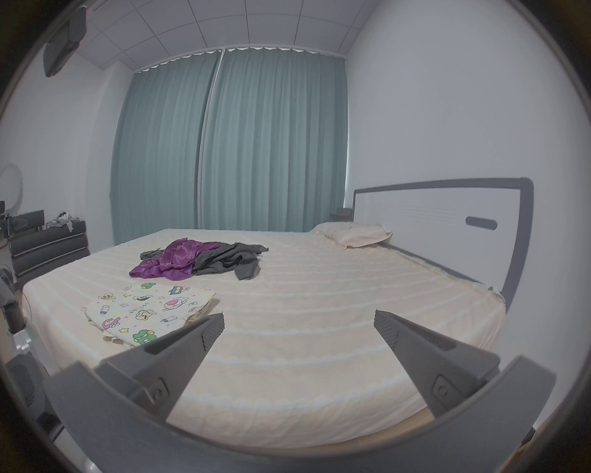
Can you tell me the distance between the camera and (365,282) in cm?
54.8

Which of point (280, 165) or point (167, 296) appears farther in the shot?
point (280, 165)

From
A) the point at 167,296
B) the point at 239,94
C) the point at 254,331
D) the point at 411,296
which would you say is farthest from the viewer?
the point at 239,94

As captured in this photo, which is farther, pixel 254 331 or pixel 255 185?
pixel 255 185

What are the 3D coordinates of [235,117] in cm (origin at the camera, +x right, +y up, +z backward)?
(-68.5, 138.5, -152.5)

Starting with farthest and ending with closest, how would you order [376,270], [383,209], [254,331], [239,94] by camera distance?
[239,94] → [383,209] → [376,270] → [254,331]

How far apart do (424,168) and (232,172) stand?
5.785 ft

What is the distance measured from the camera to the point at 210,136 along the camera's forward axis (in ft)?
5.03

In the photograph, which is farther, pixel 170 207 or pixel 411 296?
pixel 170 207

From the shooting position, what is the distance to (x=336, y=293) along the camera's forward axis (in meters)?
0.48

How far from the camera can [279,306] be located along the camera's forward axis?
0.40 metres

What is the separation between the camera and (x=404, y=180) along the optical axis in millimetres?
905

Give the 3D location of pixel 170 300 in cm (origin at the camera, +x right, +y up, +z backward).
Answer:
(-31.5, -16.0, -32.5)

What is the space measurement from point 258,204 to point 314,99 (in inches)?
58.75

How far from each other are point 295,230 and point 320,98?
5.601ft

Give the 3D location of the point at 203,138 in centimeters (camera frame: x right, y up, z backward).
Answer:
(-105.6, 114.1, -151.1)

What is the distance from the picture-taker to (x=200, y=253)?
0.57m

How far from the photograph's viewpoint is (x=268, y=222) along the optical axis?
1.83 metres

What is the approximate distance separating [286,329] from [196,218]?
6.081 ft

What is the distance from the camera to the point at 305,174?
1793 mm

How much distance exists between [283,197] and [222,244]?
1.21 m

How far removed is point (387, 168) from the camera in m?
1.08

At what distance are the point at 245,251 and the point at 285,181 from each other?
131.7 cm
